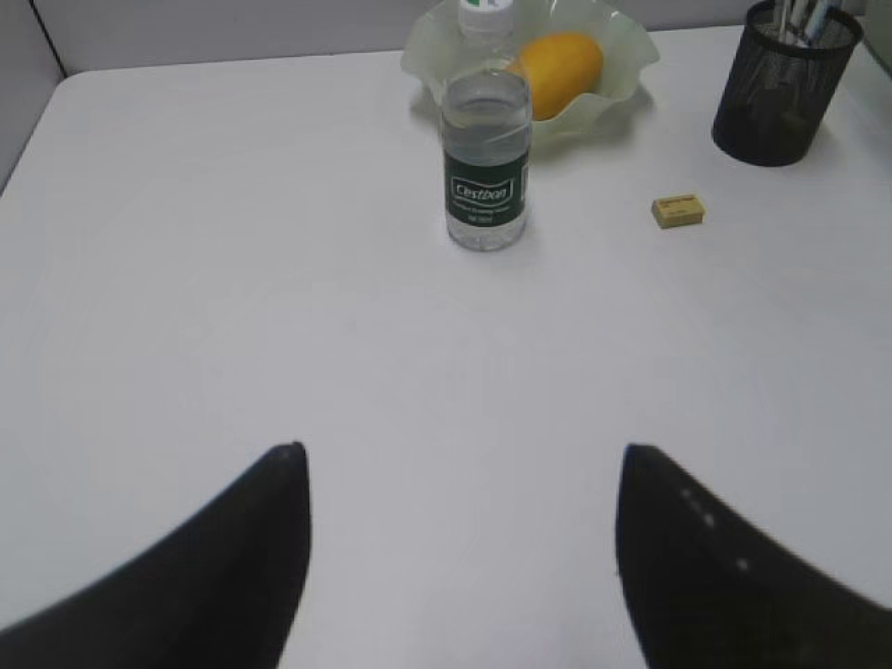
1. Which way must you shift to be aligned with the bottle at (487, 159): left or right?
right
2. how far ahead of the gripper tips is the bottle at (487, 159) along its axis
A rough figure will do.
About 33 cm.
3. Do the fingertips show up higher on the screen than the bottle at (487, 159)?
No.
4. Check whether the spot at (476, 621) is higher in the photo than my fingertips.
No.
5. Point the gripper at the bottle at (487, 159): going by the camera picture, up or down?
Direction: up.
